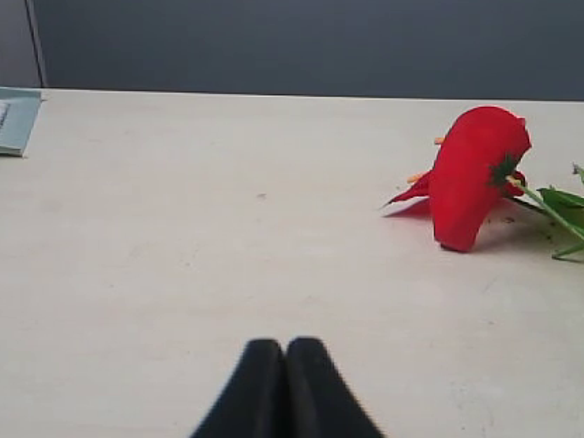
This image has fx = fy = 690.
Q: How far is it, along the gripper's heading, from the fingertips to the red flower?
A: Roughly 31.9 centimeters.
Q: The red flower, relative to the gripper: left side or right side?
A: Right.
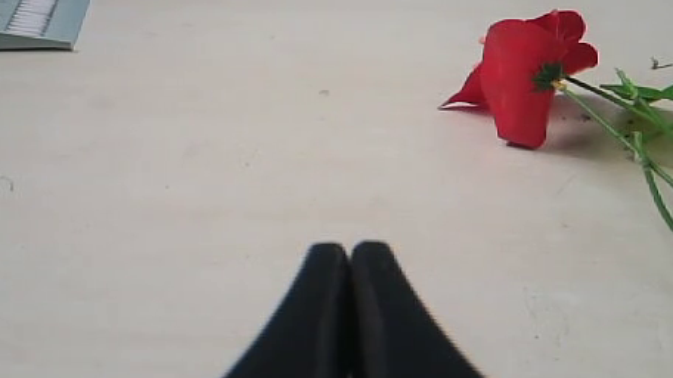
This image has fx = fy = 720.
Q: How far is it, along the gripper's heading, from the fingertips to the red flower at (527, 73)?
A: Roughly 31.1 centimeters.
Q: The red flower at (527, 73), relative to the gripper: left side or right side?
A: Right.
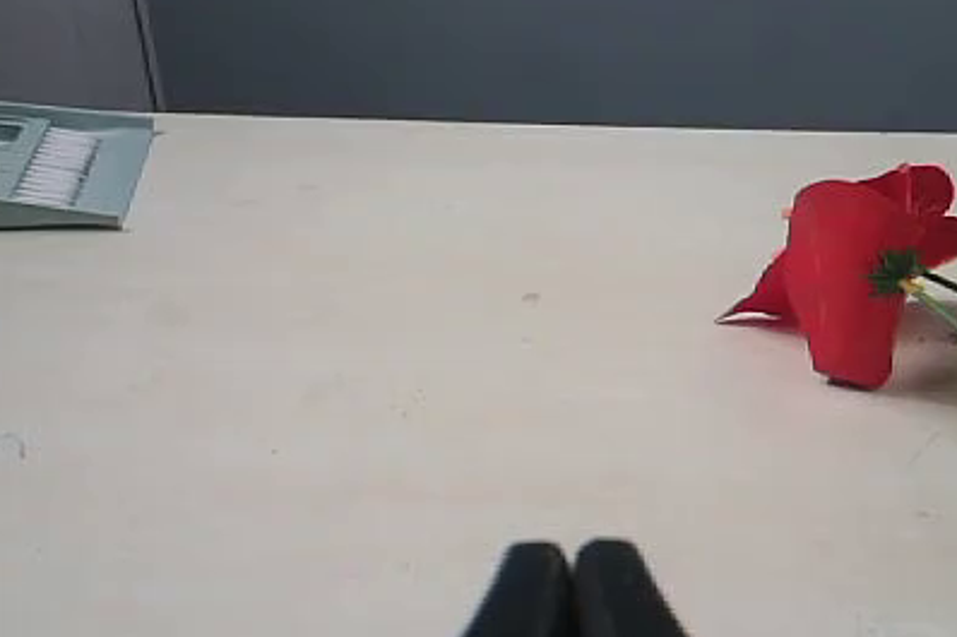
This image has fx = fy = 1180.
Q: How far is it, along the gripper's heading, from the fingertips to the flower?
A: Roughly 31.1 centimeters.
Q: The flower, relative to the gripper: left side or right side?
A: Right.
